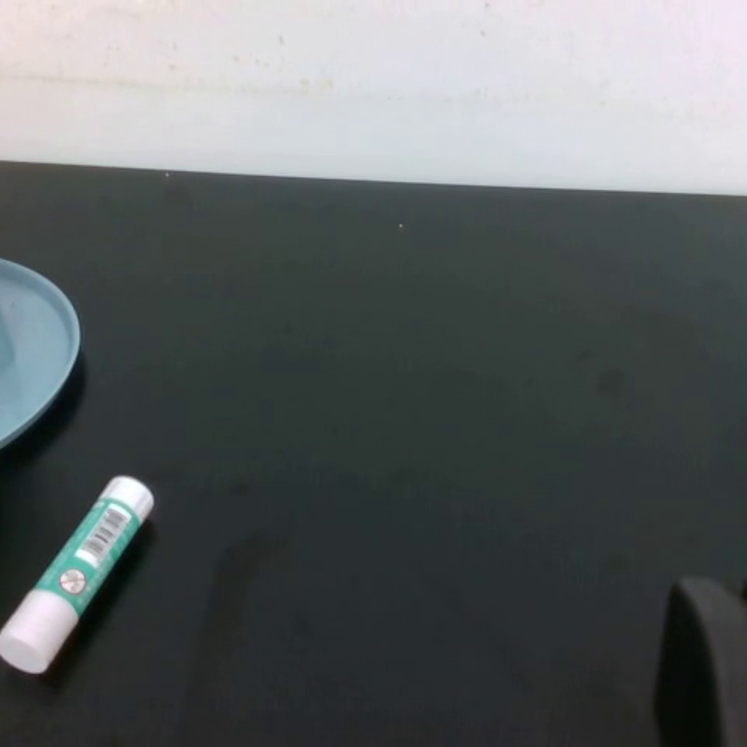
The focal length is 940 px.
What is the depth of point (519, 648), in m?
0.303
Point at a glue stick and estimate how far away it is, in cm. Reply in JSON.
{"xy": [35, 634], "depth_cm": 27.8}
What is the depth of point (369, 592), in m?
0.316
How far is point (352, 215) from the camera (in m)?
0.505
